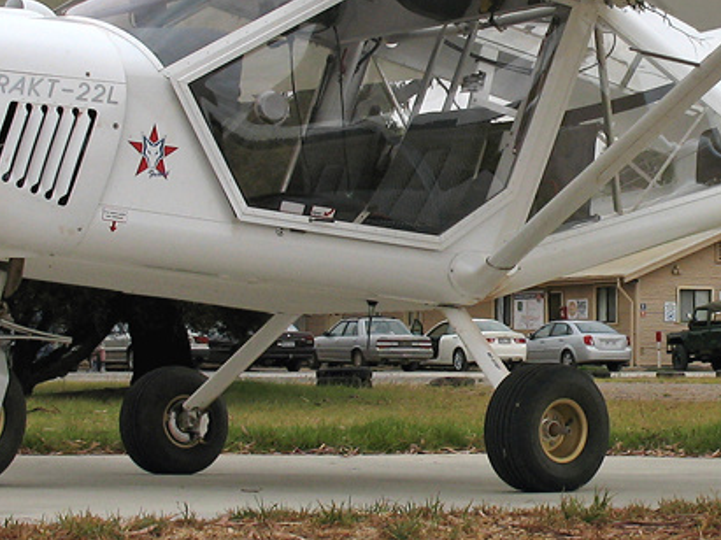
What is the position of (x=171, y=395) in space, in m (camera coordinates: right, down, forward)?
(-1.08, 0.71, 8.75)

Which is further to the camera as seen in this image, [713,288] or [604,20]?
[713,288]

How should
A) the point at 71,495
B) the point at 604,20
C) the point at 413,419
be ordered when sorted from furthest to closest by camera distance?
1. the point at 413,419
2. the point at 604,20
3. the point at 71,495

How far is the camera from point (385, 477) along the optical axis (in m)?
8.45

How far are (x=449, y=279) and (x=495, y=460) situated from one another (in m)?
1.10

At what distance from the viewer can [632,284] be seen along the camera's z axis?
52.9 m

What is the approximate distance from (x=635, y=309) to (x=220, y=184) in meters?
46.8

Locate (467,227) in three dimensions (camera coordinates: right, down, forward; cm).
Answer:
(58, -23, 803)

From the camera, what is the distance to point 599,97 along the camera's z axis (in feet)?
28.4

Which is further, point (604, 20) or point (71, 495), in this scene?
point (604, 20)

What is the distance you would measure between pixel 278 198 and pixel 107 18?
3.99 ft

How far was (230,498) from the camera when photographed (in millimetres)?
6943

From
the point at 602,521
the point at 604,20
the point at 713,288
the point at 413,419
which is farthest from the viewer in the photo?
the point at 713,288

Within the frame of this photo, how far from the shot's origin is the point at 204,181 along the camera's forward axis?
7.20 meters

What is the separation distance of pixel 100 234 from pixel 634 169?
3.46 m

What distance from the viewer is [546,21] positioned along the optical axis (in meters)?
8.39

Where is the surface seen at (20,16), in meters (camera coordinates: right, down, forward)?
(-1.57, -1.18, 6.96)

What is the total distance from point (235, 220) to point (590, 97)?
2526mm

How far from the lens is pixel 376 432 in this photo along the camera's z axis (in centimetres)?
1135

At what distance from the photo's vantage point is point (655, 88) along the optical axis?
8.79m

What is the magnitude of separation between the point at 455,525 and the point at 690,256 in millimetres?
49203

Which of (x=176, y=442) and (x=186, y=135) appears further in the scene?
(x=176, y=442)

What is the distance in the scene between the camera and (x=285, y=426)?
39.5ft
